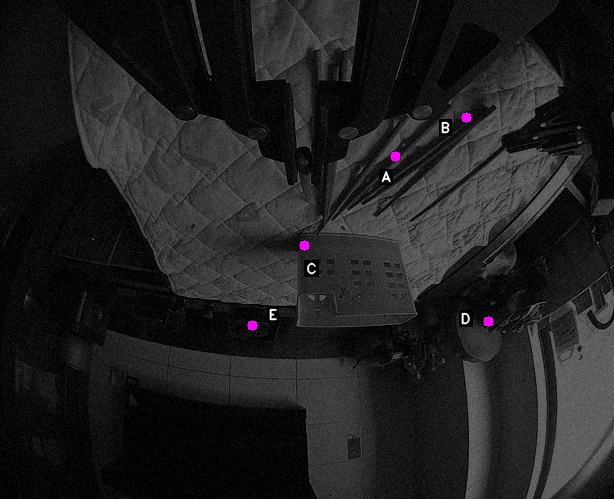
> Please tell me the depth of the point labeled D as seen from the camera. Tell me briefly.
Roughly 68.0 cm from the viewpoint.
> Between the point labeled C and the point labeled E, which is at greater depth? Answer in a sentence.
The point labeled E is farther.
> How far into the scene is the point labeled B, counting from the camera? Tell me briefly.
Somewhere near 21.3 cm.
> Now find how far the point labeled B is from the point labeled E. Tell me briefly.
90.8 cm or so.
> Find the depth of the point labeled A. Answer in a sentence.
It's roughly 26.7 cm from the lens.
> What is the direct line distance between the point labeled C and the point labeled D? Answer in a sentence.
I'd say 82.9 cm.
